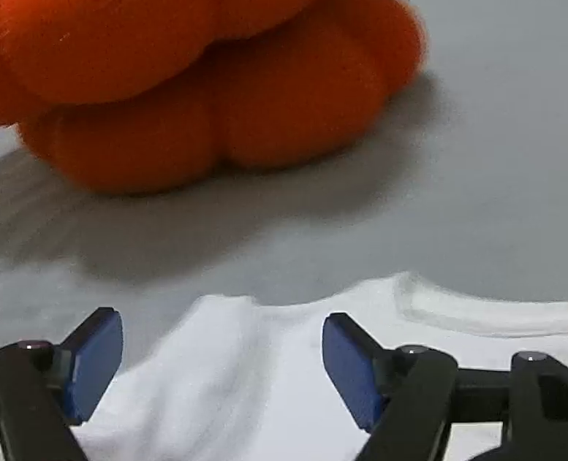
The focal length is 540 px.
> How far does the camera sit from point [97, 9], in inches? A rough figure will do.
Estimated at 10 in.
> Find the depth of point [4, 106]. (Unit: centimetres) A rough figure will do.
Point [4, 106] sits about 30 cm away.
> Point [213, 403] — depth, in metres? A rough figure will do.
Somewhere near 0.21 m.
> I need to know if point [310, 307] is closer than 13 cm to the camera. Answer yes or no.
no
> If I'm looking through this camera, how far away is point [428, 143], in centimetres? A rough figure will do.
37 cm or so.
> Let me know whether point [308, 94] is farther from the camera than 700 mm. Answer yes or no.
no
